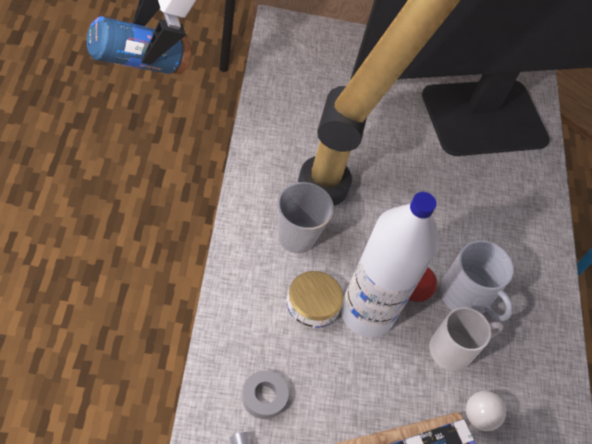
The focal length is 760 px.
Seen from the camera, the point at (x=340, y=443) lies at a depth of 3.5 feet.
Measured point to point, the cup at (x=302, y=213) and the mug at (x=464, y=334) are 1.1 feet apart.
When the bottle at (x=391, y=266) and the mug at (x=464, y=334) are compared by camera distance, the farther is the mug.
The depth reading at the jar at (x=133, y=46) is 3.6 feet.
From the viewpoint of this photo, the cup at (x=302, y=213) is 4.1 feet away.
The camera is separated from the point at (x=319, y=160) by 4.1 feet.
